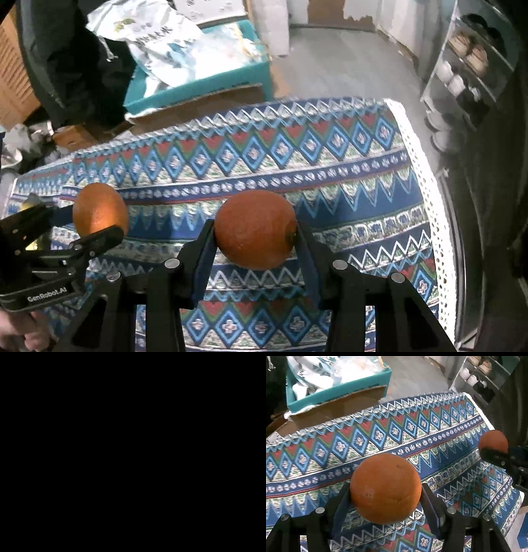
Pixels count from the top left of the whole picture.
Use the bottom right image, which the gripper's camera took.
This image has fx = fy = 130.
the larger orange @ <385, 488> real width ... 5.6cm
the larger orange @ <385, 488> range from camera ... 8.6cm
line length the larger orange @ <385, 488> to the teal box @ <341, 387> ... 33.9cm
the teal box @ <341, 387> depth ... 32.4cm
